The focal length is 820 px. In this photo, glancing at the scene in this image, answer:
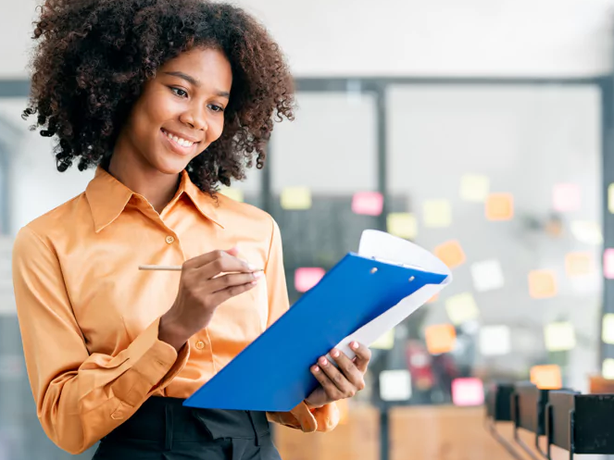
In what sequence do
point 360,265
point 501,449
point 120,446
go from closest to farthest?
point 360,265 < point 120,446 < point 501,449

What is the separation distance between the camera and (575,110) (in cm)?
426

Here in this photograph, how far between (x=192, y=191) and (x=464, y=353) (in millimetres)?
2909

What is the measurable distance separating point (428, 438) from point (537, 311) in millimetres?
855

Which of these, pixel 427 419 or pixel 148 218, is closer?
pixel 148 218

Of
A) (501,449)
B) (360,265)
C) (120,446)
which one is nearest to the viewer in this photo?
(360,265)

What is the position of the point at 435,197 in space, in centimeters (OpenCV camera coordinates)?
(66, -17, 423)

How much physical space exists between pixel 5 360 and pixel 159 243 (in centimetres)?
313

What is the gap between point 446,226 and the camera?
4.21 meters

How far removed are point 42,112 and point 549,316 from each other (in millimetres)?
3199

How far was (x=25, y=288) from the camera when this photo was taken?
4.45 ft

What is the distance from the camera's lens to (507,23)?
4.27 meters

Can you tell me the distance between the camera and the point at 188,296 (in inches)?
45.8

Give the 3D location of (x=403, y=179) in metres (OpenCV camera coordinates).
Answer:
(0.50, -0.26, 4.25)

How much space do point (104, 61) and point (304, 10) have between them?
114 inches

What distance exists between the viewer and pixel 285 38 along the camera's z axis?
4.28 m

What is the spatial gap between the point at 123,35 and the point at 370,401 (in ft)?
9.84

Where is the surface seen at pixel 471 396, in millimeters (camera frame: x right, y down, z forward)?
(837, 847, 4150)

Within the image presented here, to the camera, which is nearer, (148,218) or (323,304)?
(323,304)

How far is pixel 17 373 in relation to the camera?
14.0 feet

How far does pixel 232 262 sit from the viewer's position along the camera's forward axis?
1134 mm

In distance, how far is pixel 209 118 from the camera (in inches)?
56.5

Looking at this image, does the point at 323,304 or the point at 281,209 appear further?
the point at 281,209
